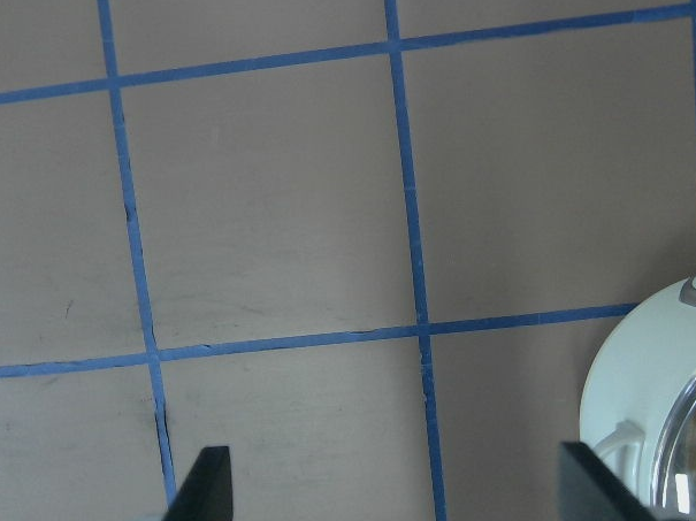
Tell me the distance from the viewpoint to pixel x=69, y=98. (Unit: metres) A rough figure will do. Leave out the unit.
=> 0.45
Determine the distance from pixel x=464, y=89 to pixel x=461, y=518. (Unit: metres) A rough figure will do. Leave out the unit.
=> 0.37
how far away is pixel x=616, y=160 from pixel x=664, y=283
(Unit: metres) A rough figure will do. Leave out the unit.
=> 0.11
Between pixel x=254, y=520 and pixel x=69, y=98, how far is it? (Unit: metres) A rough figure will do. Leave out the unit.
=> 0.40
